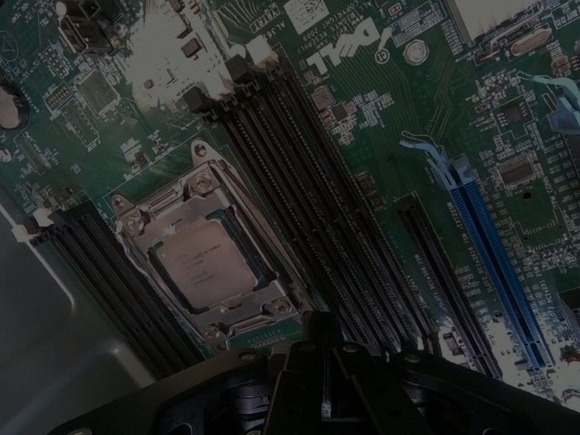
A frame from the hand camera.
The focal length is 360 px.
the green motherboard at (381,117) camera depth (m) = 0.13
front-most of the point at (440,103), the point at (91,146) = point at (440,103)
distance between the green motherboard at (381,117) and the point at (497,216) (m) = 0.06
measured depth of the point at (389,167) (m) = 0.14
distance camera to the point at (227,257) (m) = 0.17
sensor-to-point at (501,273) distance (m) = 0.13
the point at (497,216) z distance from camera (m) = 0.14
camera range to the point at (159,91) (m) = 0.15
